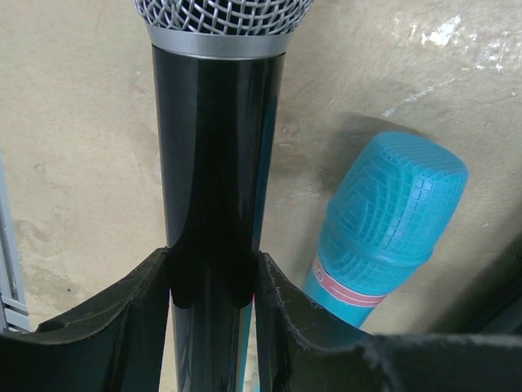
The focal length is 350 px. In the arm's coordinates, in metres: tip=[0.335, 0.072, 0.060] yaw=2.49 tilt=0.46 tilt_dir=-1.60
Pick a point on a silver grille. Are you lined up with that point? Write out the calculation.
Silver grille: pixel (209, 16)
Where the gripper would land: (214, 256)
Gap right in the image: about 0.011 m
Gap up in the image: about 0.090 m
Image right, in the arm's axes = (cos(yaw), sin(yaw)) = (cos(2.49), sin(2.49)) = (-0.795, 0.606)
Image up, in the arm's axes = (-sin(yaw), cos(yaw)) = (-0.606, -0.795)
Move = gap right * image right + gap up * image up = 0.011 * (-0.795, 0.606) + 0.090 * (-0.606, -0.795) = (-0.063, -0.065) m
New position = tip + move = (0.335, 0.072) + (-0.063, -0.065) = (0.272, 0.007) m
Length of the move = sqrt((-0.063)^2 + (-0.065)^2) = 0.091 m
Lined up (within 0.02 m)? 0.091 >= 0.02, so no
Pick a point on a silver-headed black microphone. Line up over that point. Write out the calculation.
Silver-headed black microphone: pixel (218, 38)
Where the gripper would land: (214, 256)
Gap right in the image: about 0.013 m
Gap up in the image: about 0.085 m
Image right, in the arm's axes = (cos(yaw), sin(yaw)) = (cos(2.49), sin(2.49)) = (-0.795, 0.606)
Image up, in the arm's axes = (-sin(yaw), cos(yaw)) = (-0.606, -0.795)
Move = gap right * image right + gap up * image up = 0.013 * (-0.795, 0.606) + 0.085 * (-0.606, -0.795) = (-0.062, -0.060) m
New position = tip + move = (0.335, 0.072) + (-0.062, -0.060) = (0.273, 0.012) m
Length of the move = sqrt((-0.062)^2 + (-0.060)^2) = 0.086 m
Lined up before moving (within 0.02 m)? 0.086 >= 0.02, so no
